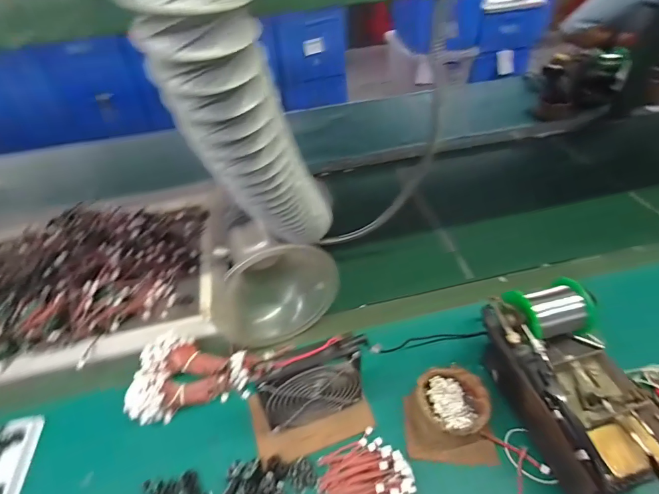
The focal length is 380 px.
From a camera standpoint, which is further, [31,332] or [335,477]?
[31,332]

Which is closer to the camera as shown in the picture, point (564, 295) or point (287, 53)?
point (564, 295)

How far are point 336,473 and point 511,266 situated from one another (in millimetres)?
515

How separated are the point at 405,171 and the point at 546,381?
2.008 feet

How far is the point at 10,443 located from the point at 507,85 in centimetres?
139.5

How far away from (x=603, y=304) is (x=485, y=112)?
0.687 m

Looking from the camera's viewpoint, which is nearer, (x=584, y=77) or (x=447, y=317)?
(x=447, y=317)

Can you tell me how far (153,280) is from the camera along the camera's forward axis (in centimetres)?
66.5

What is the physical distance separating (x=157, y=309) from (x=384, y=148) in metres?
0.634

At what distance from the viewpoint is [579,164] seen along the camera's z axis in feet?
3.015

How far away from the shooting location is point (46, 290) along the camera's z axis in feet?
2.101

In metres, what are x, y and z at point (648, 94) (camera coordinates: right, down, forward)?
(0.898, -0.430, 1.078)

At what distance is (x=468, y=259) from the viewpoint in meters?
0.820

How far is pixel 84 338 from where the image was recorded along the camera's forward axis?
23.84 inches

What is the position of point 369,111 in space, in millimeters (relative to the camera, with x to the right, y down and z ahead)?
(96, -331, 932)

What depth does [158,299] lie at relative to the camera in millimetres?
637

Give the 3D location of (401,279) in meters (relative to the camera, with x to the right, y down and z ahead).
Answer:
(0.177, 0.081, 0.941)

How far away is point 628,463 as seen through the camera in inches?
14.50

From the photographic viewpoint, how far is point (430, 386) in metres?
0.489

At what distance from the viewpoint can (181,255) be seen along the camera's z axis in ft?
2.356

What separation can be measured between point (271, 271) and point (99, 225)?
1.232ft

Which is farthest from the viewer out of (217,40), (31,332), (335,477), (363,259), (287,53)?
(287,53)

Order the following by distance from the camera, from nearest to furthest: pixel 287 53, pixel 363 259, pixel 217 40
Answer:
pixel 217 40, pixel 363 259, pixel 287 53
